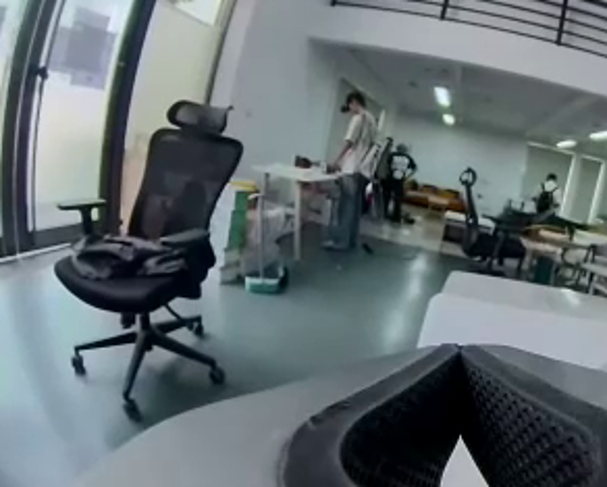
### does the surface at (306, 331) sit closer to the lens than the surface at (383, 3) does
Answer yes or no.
Yes

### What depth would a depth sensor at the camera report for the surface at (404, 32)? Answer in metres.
About 3.12 metres

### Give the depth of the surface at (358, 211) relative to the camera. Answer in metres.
About 3.16 metres

